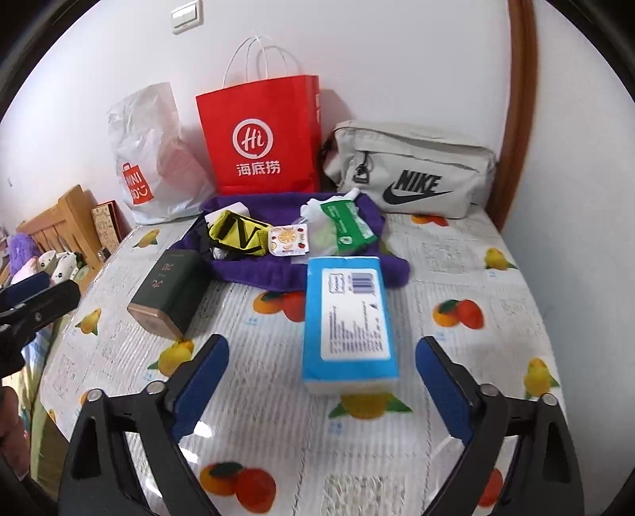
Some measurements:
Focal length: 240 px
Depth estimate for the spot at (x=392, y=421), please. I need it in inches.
8.4 inches.
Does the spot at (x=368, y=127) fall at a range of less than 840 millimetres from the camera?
Yes.
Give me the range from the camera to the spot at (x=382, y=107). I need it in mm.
457 millimetres.
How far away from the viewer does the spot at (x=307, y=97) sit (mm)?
361 millimetres.
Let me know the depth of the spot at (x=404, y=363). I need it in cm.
26.1 centimetres.
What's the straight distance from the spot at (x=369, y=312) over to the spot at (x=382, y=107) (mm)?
473 millimetres.
